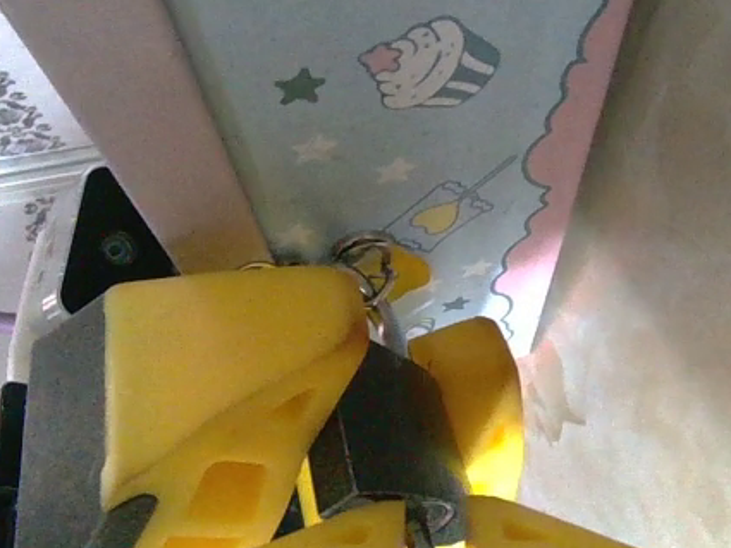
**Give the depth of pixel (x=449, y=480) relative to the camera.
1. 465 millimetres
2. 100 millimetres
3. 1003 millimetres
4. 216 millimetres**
2

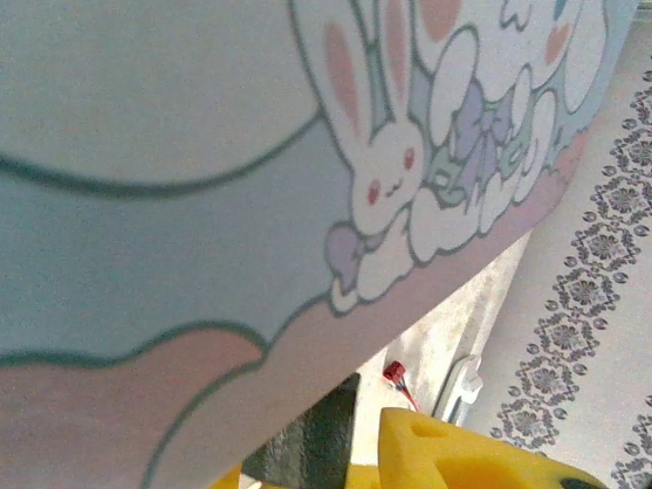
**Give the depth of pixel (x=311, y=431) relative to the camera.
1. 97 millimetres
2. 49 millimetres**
1

